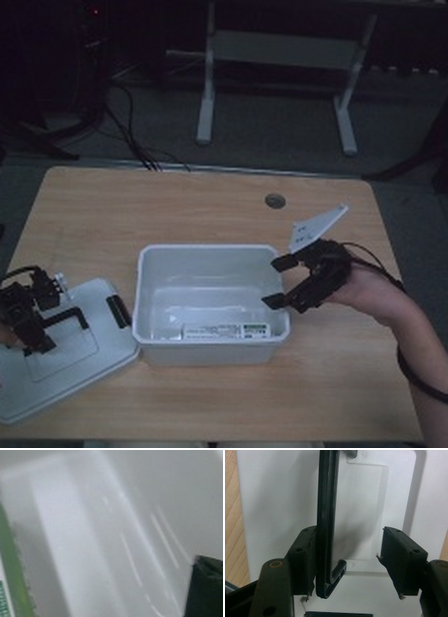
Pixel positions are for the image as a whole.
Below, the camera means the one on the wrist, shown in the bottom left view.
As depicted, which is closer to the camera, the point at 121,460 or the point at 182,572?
the point at 182,572

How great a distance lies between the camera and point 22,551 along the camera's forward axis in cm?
27.3

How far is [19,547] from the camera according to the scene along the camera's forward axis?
27.5 cm

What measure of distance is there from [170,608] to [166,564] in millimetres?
39

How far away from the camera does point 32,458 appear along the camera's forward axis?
31.9cm

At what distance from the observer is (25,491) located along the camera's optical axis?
1.002ft

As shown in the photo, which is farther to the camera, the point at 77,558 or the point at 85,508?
the point at 85,508

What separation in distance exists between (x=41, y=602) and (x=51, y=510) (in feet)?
0.311

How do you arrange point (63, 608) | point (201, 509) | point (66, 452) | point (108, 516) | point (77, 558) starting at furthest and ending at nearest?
point (66, 452)
point (108, 516)
point (77, 558)
point (63, 608)
point (201, 509)

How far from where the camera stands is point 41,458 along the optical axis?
1.059 ft

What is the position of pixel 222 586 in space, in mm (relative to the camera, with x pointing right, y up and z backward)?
(29, -14, -85)

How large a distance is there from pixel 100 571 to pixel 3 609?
128mm

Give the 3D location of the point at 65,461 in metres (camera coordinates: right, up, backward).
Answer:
(-0.051, 0.078, -0.328)

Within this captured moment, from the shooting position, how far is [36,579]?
0.858ft

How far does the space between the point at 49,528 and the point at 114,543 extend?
0.209 feet

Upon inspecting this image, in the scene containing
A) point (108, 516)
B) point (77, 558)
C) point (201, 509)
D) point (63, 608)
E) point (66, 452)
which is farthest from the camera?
point (66, 452)

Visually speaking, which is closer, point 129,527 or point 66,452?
point 129,527

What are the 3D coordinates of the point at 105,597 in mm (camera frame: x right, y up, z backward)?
(-5, -56, -260)

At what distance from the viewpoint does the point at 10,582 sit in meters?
0.170

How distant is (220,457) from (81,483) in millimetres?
164

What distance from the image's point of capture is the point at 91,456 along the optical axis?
0.332 m

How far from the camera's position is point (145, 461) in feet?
0.870

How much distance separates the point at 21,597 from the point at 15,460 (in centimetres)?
18.1
